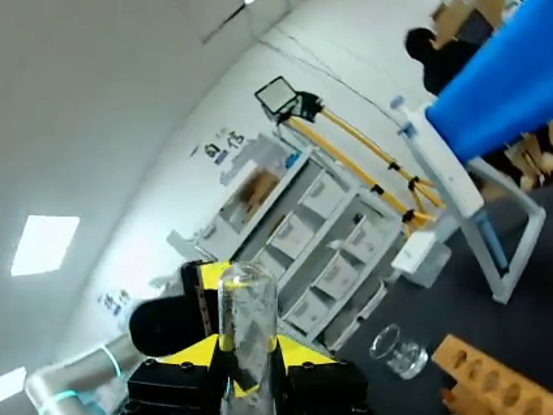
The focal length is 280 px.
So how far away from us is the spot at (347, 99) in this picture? 245.3cm
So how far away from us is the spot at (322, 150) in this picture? 183.3cm
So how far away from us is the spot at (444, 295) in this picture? 43.9cm
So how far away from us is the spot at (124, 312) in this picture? 247.5cm
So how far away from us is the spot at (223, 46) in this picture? 229.1cm
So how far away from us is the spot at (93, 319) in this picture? 251.1cm
